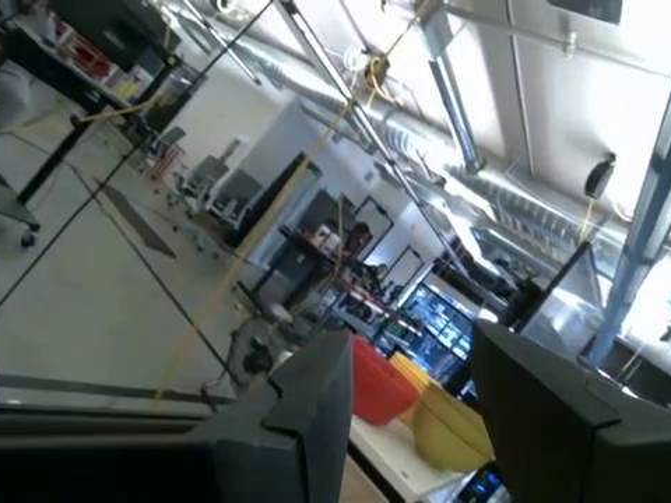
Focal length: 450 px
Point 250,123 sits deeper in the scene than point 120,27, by 236 cm.
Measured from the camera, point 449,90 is 316 cm away.
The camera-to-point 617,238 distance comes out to 336 cm.
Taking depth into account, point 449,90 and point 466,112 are 43 cm apart.
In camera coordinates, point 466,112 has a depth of 352 cm.
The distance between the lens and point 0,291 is 218 cm.
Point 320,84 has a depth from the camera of 476 cm.
